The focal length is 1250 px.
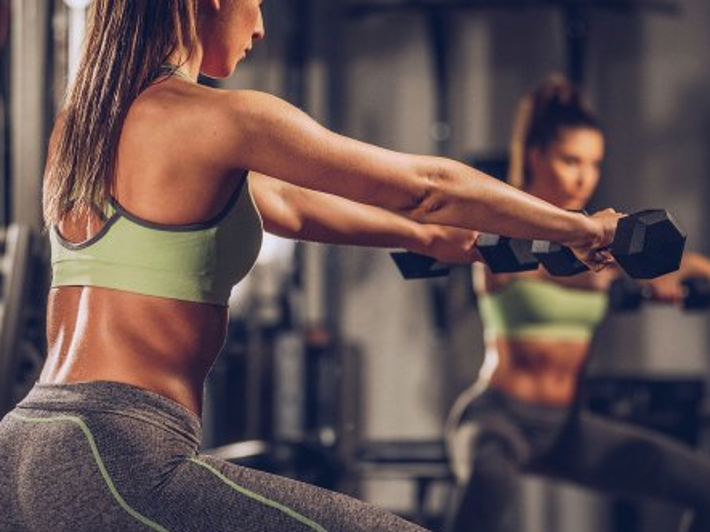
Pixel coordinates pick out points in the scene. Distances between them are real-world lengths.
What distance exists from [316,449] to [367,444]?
0.21 meters

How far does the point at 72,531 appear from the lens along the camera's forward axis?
58.3 inches

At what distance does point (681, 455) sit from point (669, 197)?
6.84 ft

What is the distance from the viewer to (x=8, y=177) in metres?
3.98

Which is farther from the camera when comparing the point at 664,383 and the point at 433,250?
the point at 664,383

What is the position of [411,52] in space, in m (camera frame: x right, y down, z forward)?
(0.26, -1.01, 5.86)

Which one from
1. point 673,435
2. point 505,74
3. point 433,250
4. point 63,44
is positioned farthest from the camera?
point 505,74

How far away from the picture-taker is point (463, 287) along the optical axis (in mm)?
5745

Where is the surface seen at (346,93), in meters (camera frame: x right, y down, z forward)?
(-0.04, -0.82, 5.92)

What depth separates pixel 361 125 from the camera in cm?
587

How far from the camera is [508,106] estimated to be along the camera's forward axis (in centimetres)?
574

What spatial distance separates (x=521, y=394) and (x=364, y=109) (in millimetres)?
2550

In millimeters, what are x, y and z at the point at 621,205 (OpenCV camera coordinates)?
(1162, -262, 5439)

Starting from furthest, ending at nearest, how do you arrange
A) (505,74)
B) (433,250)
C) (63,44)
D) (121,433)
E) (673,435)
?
(505,74), (673,435), (63,44), (433,250), (121,433)

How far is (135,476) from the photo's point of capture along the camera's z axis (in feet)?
4.87

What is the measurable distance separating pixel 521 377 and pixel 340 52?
2692mm

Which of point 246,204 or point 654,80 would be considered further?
point 654,80

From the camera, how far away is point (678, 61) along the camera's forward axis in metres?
5.55

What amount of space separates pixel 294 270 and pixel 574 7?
5.41ft

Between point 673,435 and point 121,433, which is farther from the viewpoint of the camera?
point 673,435

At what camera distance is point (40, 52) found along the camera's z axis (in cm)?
318

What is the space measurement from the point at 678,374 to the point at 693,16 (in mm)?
1582

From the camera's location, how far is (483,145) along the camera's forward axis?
5724mm
